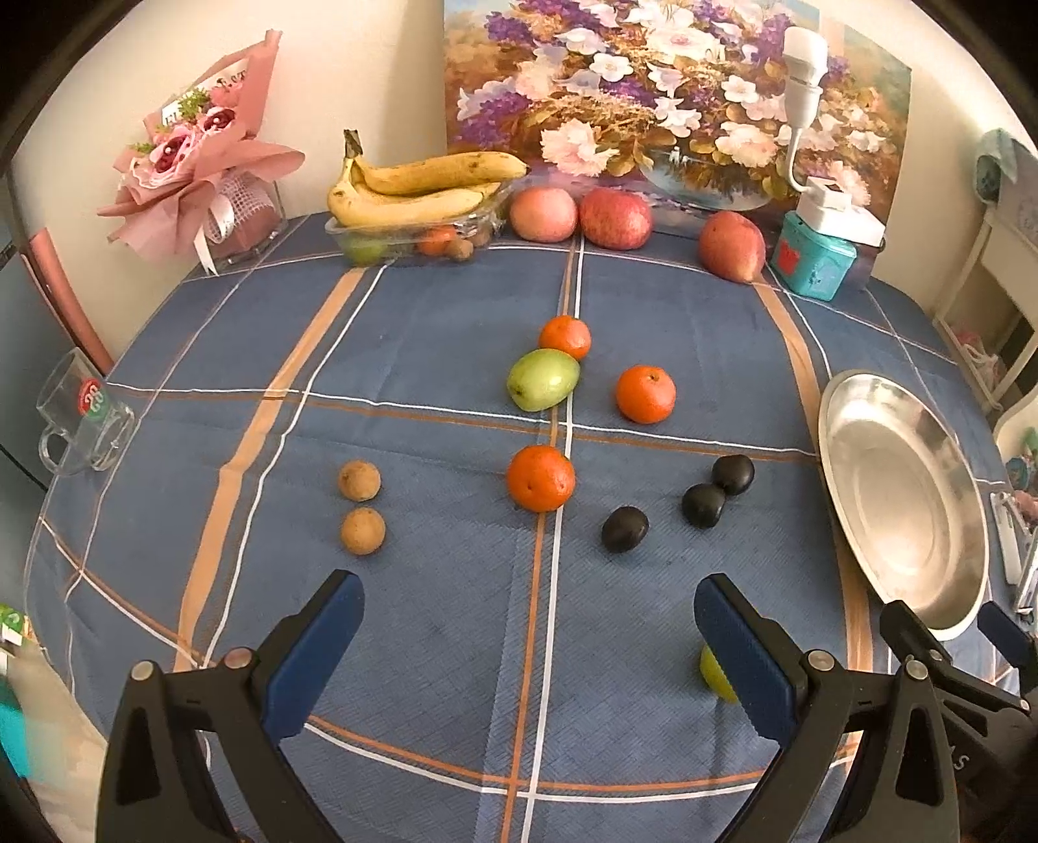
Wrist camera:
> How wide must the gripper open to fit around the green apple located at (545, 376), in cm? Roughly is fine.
5 centimetres
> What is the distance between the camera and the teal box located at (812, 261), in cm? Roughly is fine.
31 centimetres
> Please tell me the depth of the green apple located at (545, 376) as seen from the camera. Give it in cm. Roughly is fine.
24 centimetres
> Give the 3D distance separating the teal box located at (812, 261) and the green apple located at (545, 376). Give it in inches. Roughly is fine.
14 inches
